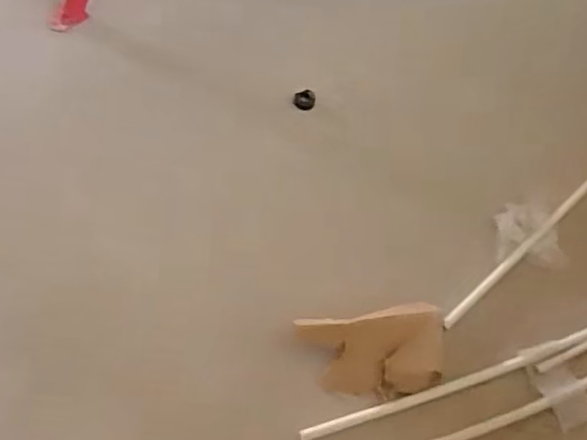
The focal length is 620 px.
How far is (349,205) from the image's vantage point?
1.726 metres

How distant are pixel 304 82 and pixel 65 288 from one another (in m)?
1.086

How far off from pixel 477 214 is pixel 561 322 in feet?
1.077

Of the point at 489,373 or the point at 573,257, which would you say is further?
the point at 573,257

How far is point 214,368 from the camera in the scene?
1.356m

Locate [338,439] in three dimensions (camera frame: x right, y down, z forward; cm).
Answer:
(8.9, 43.4, 122.4)

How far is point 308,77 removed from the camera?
2.144 meters

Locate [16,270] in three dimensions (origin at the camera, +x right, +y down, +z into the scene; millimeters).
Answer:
(-636, 116, 1420)

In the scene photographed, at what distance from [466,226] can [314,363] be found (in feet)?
1.761

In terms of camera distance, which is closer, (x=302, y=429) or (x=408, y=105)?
(x=302, y=429)

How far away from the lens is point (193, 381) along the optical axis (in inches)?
52.43

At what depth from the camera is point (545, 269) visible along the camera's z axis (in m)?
1.452

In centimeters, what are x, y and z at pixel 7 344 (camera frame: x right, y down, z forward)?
(-60.0, 26.0, 129.7)

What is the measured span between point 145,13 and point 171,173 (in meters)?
0.501

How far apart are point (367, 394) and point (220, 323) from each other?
1.284 ft

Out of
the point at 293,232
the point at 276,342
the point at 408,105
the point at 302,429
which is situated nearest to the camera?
the point at 302,429

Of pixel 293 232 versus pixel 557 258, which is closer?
pixel 557 258

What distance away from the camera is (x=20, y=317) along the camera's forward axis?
4.413 ft

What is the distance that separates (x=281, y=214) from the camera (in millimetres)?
1723

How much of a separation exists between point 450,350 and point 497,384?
0.121 m

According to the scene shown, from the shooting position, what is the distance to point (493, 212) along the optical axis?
1.531 metres

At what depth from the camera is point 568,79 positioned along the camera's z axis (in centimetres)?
215.6

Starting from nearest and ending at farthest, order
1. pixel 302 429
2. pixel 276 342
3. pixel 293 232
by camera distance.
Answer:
pixel 302 429 < pixel 276 342 < pixel 293 232
